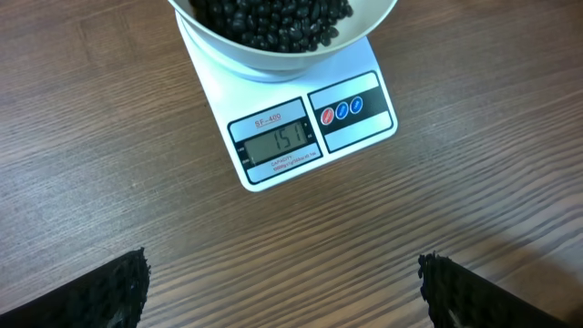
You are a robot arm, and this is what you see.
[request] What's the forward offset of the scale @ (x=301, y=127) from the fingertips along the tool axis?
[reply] The scale @ (x=301, y=127) is 6.8 inches ahead.
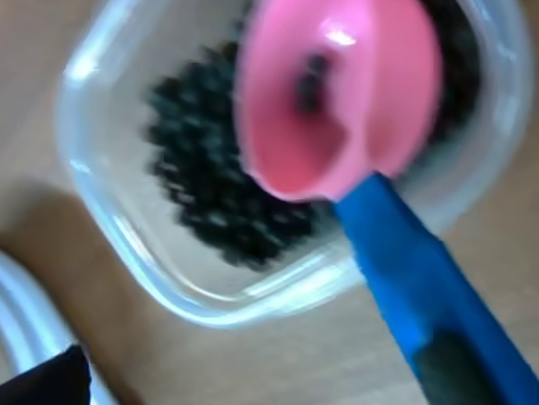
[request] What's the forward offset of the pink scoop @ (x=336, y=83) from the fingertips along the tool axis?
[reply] The pink scoop @ (x=336, y=83) is 3.5 inches ahead.
